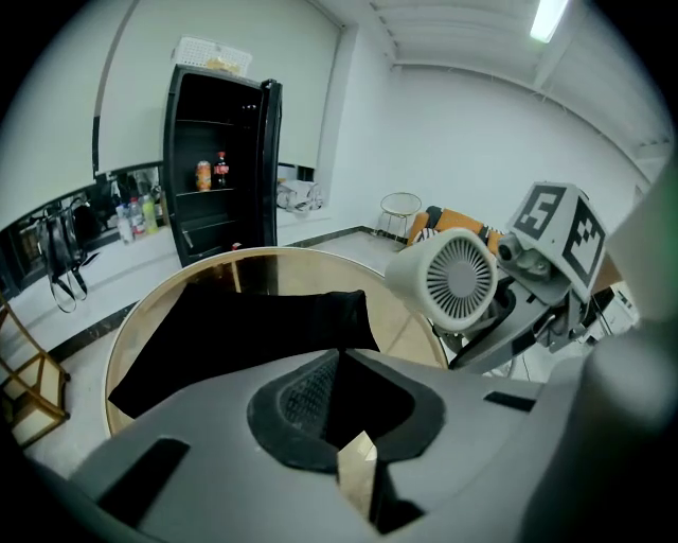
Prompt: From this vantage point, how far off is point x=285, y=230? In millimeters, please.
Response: It's 1299 millimeters away.

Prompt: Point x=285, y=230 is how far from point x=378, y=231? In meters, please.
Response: My estimate is 1.620 meters.

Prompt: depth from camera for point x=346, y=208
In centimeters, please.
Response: Approximately 195.7 centimeters.

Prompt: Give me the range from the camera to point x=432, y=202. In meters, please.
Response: The camera is 1.937 meters from point x=432, y=202.

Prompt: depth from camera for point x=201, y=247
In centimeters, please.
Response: About 68.0 centimeters.

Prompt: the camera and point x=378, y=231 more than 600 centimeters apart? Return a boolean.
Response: false

